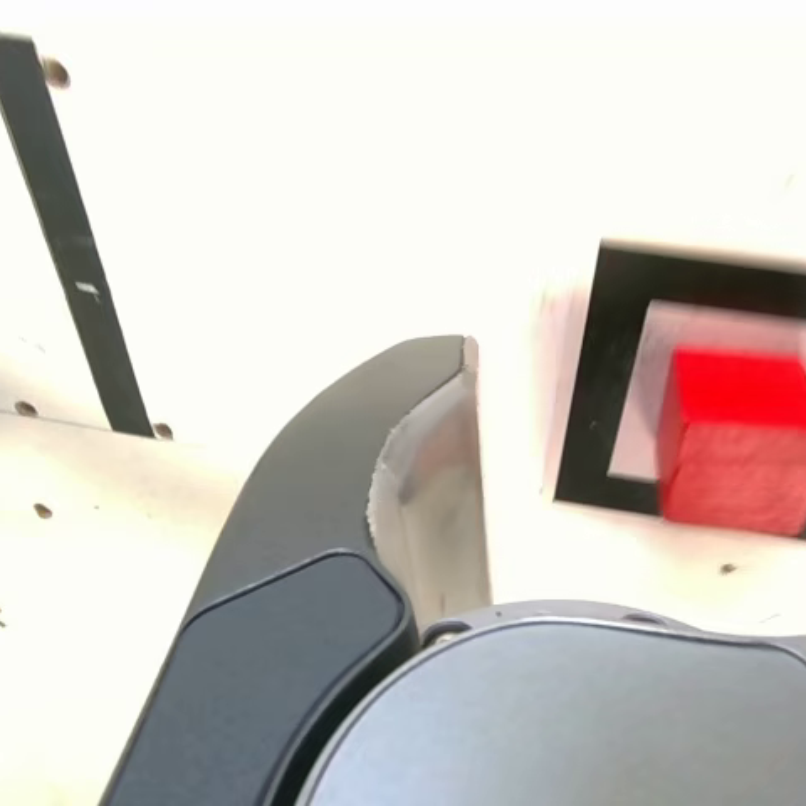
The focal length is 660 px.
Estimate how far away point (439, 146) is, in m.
0.187
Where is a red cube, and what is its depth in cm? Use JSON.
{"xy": [744, 440], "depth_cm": 17.9}
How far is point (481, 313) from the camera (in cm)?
21.6
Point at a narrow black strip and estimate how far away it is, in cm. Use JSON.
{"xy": [64, 227], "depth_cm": 22.5}
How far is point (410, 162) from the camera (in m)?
0.191
